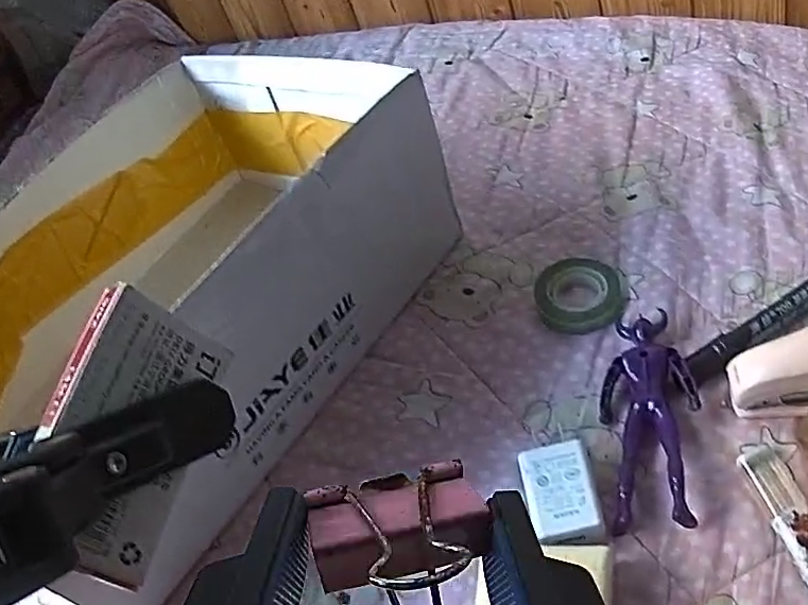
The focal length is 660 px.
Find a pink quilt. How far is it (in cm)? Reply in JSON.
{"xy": [766, 130], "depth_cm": 40.0}
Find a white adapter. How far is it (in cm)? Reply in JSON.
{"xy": [561, 480], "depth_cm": 26.7}
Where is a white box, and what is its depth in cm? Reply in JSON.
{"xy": [330, 321], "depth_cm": 32.5}
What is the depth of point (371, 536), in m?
0.113
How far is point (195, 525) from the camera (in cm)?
29.8
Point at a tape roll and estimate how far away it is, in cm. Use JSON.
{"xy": [582, 292], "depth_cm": 34.9}
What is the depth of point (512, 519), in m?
0.106
